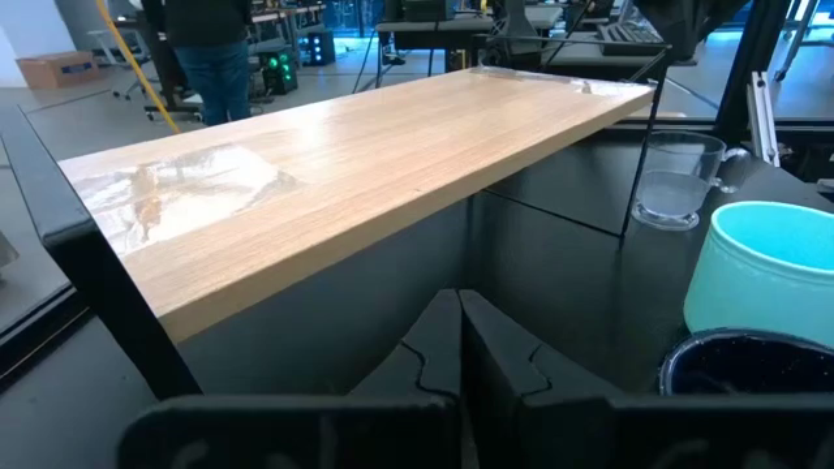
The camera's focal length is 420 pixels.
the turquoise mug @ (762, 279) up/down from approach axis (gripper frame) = 4.2 cm down.
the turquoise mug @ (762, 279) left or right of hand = Right.
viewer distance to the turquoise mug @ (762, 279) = 22.6 cm.
